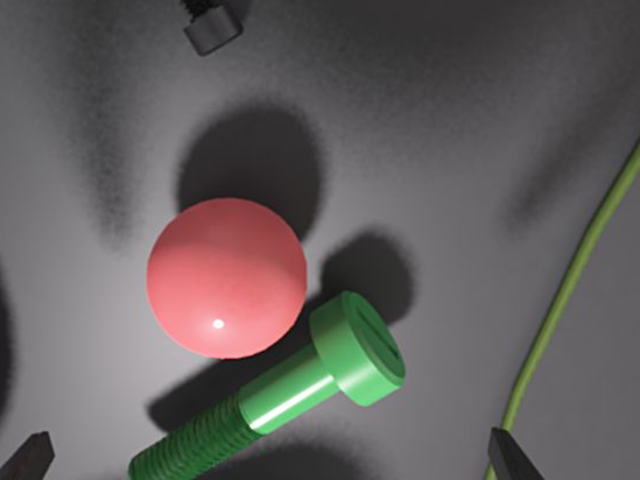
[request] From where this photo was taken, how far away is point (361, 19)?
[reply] 13.1 centimetres
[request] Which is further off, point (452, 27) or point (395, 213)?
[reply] point (395, 213)
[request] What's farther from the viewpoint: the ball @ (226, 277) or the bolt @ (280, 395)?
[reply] the bolt
